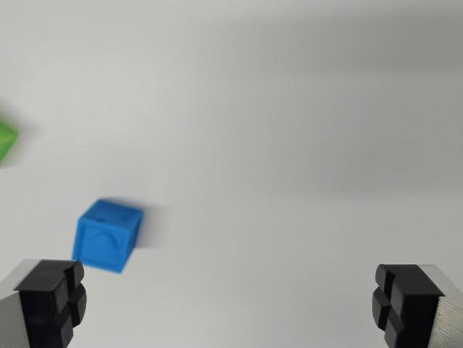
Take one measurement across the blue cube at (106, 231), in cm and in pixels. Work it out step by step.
Real span: about 7.5 cm
Edge pixels: (98, 268), (114, 202)
Span in the image = sqrt((114 - 98)^2 + (268 - 202)^2) = 68 px
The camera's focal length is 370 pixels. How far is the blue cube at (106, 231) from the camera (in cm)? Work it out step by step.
Depth = focal length * real span / span in the image = 370 * 7.5 / 68 = 40.8 cm
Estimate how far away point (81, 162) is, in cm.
41.3
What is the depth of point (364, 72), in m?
0.382
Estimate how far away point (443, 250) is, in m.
0.447
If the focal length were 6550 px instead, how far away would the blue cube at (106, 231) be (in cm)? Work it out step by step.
Depth = focal length * real span / span in the image = 6550 * 7.5 / 68 = 722.4 cm
